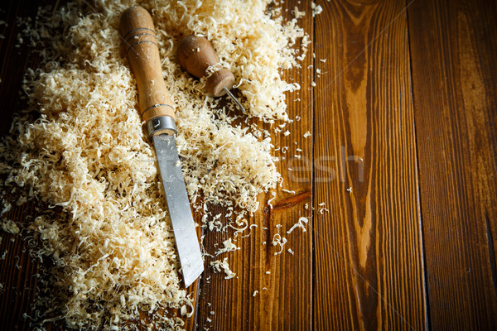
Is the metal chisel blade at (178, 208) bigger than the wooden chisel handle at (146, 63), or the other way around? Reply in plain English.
The metal chisel blade, by longest dimension.

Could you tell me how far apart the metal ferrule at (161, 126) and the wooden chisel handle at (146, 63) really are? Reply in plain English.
Just about 6.6 cm.

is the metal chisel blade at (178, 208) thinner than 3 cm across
Yes

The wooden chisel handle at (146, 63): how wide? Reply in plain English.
Just about 2.8 cm.

